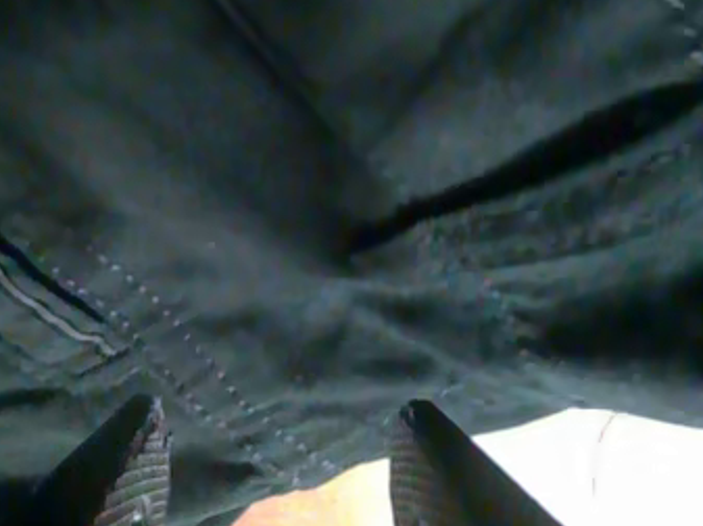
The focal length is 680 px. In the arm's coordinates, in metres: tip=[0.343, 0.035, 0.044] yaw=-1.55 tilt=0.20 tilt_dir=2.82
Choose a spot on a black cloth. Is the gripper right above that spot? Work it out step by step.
Black cloth: at (238, 113)
Going straight down, the gripper lands at: (297, 201)
Error right in the picture ≈ -0.012 m
Error up in the picture ≈ 0.019 m
Picture right, in the arm's axes = (cos(yaw), sin(yaw)) = (cos(-1.55), sin(-1.55)) = (0.021, -1.000)
Picture up, in the arm's axes = (-sin(yaw), cos(yaw)) = (1.000, 0.021)
Move = error right × picture right + error up × picture up = -0.012 × (0.021, -1.000) + 0.019 × (1.000, 0.021) = (0.019, 0.012) m
New position = tip + move = (0.343, 0.035) + (0.019, 0.012) = (0.362, 0.047) m
Length of the move = √(0.019² + 0.012²) = 0.022 m
Lined up (within 0.02 m)? 0.022 ≥ 0.02, so no
